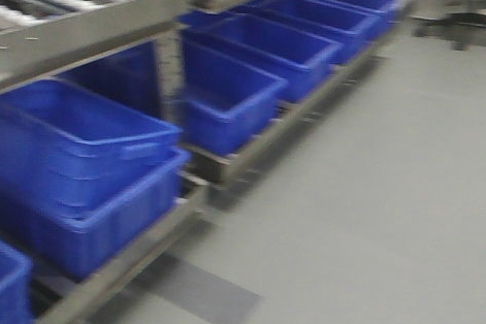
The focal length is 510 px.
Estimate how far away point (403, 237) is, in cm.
152.0
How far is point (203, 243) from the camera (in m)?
1.527
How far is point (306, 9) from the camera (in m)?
2.617
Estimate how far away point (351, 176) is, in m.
1.823
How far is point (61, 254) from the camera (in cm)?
105.9
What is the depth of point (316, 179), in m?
1.857
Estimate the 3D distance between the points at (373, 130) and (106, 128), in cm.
119.0
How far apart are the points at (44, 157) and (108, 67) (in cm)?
70.8
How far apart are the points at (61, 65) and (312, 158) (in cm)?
121.5
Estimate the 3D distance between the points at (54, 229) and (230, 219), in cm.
69.9
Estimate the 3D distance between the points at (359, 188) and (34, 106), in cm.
106.5
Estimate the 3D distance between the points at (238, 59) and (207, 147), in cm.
48.9
